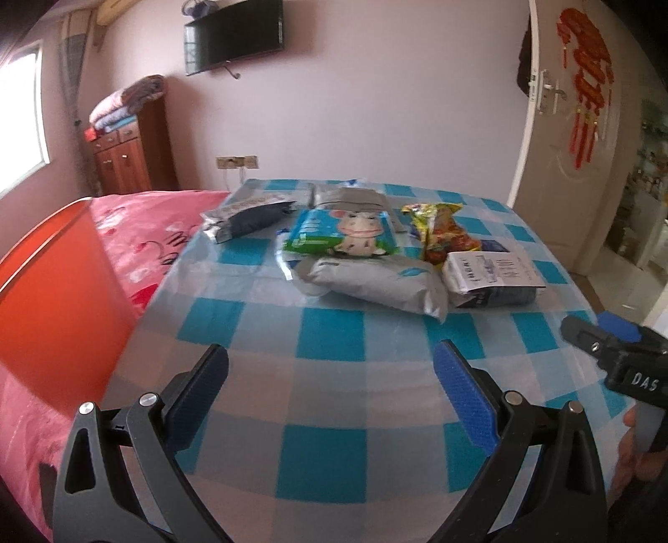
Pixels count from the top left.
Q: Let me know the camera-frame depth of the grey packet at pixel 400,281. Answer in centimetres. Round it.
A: Depth: 21 centimetres.
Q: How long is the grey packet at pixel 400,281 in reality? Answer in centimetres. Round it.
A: Roughly 13 centimetres at its longest.
